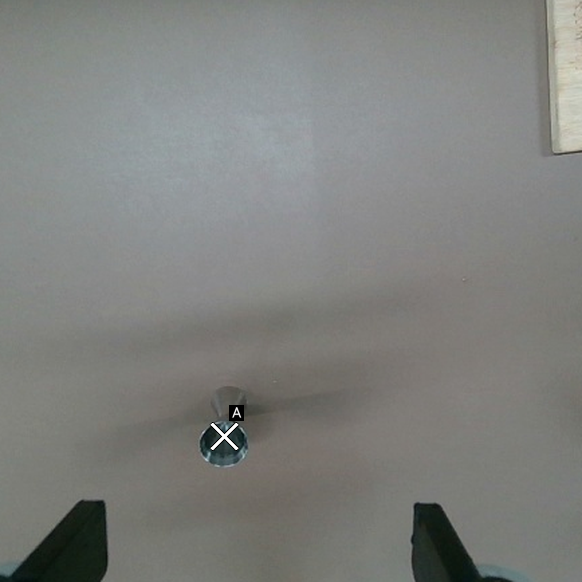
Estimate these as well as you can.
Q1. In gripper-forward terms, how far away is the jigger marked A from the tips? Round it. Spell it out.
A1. Thirty-six centimetres.

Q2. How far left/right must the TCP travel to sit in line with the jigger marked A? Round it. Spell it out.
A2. Left: six centimetres.

